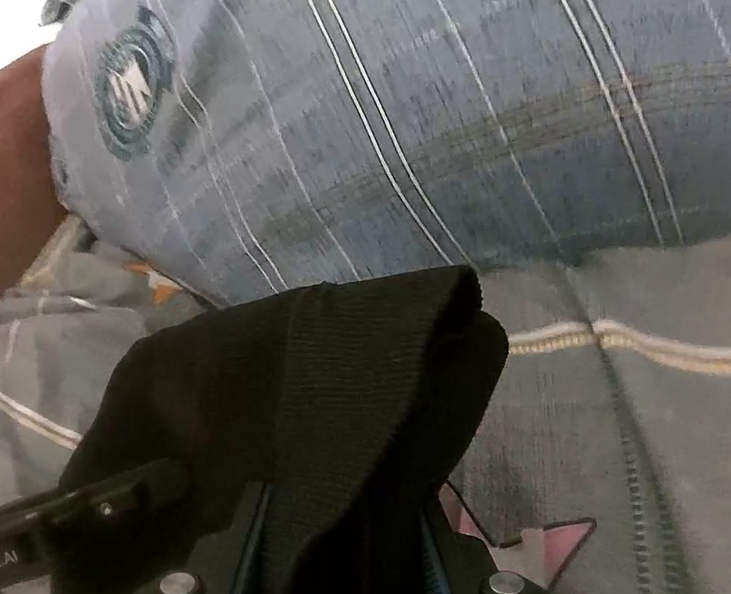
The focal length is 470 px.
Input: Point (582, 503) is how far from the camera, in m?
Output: ~0.153 meters
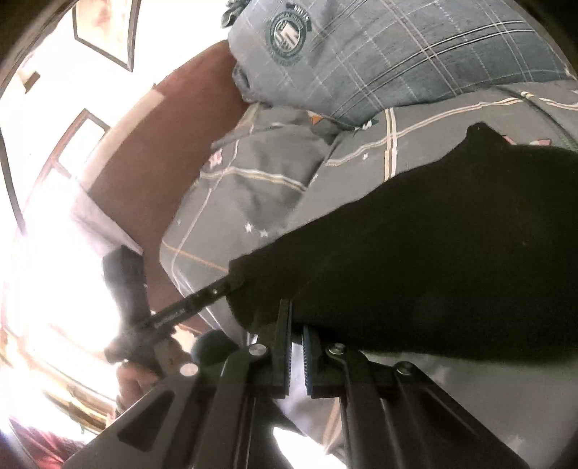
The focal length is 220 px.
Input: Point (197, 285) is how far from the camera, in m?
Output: ~0.353 meters
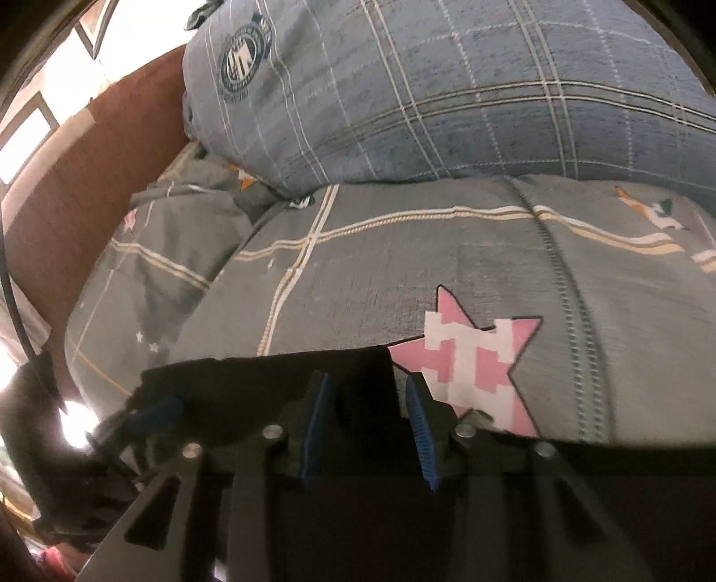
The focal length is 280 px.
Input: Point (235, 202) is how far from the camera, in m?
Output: ~0.401 meters
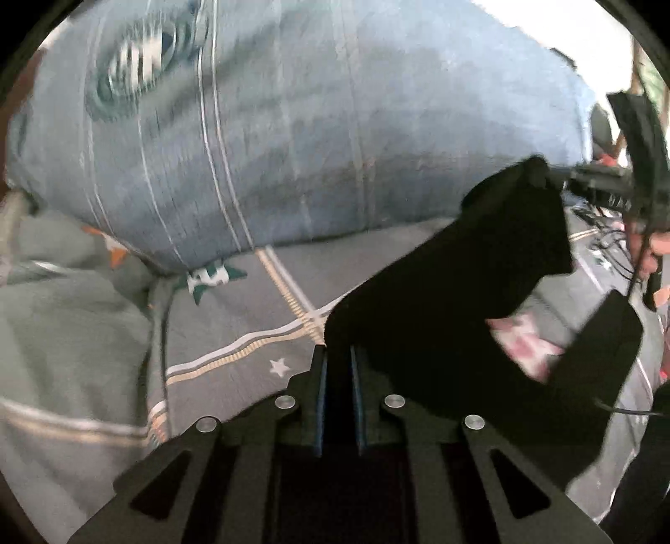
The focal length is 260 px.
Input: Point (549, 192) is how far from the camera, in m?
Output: ~0.157 meters
